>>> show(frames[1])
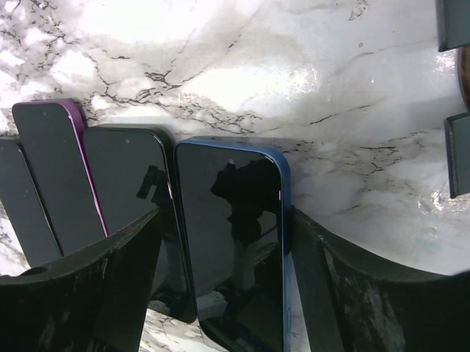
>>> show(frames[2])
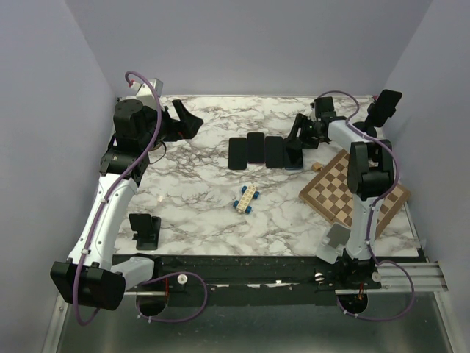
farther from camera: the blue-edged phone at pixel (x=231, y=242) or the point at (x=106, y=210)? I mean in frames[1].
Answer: the point at (x=106, y=210)
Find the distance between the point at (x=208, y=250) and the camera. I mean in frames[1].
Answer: 175 millimetres
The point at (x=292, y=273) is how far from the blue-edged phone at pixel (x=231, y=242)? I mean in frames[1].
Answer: 38 millimetres
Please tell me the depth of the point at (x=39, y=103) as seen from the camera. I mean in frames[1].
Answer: 194 millimetres
